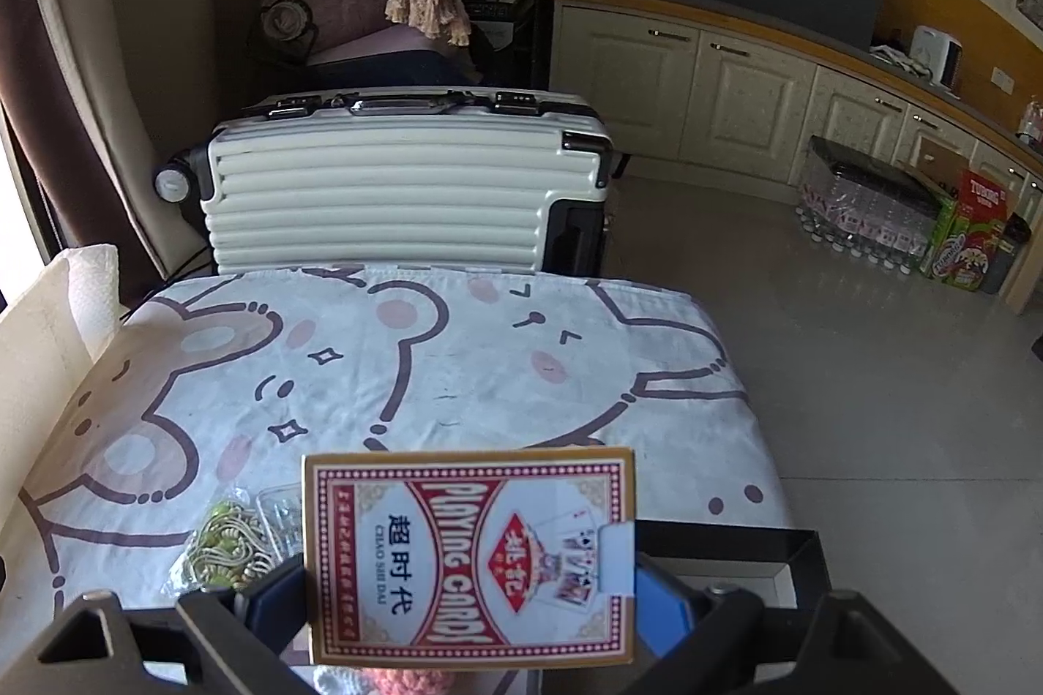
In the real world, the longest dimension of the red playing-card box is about 0.072 meters.
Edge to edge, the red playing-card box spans 0.047 meters.
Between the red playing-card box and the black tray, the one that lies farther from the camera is the black tray.
